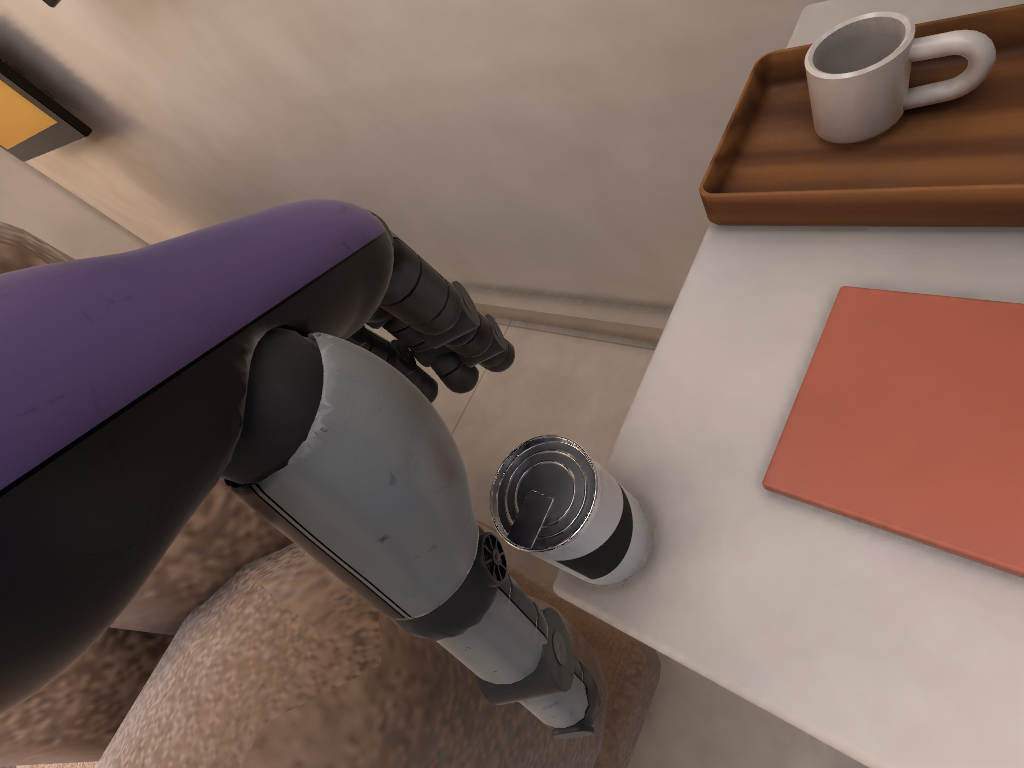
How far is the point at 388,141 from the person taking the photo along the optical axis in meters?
1.250

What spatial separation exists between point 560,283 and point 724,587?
4.263 feet

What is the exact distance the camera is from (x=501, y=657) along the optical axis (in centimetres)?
17.9

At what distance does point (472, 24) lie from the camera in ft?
2.784

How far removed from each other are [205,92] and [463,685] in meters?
1.666

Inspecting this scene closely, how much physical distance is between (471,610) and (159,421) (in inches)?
4.14

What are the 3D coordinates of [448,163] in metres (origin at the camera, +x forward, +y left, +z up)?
(1.220, 0.146, 0.507)

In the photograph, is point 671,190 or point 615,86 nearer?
point 615,86

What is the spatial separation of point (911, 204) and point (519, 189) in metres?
0.992

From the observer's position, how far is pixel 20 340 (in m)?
0.080

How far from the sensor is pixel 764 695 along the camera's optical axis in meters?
0.225

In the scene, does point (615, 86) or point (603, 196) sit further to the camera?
point (603, 196)

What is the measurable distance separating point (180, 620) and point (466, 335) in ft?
0.992

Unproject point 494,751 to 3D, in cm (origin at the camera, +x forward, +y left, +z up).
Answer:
(38.6, 1.3, -26.7)

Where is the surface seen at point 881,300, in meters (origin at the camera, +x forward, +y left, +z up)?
(0.271, -0.188, 0.043)

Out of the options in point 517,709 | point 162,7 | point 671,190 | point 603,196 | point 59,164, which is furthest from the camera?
point 59,164

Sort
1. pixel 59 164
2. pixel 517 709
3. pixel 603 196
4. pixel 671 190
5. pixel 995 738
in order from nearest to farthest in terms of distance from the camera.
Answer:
pixel 995 738 < pixel 517 709 < pixel 671 190 < pixel 603 196 < pixel 59 164

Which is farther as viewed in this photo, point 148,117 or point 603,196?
point 148,117

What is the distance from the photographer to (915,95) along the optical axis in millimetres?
304

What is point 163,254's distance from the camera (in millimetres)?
113

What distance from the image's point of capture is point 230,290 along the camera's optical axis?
117 millimetres

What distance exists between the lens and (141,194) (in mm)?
2647

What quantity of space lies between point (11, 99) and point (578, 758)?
2.537m
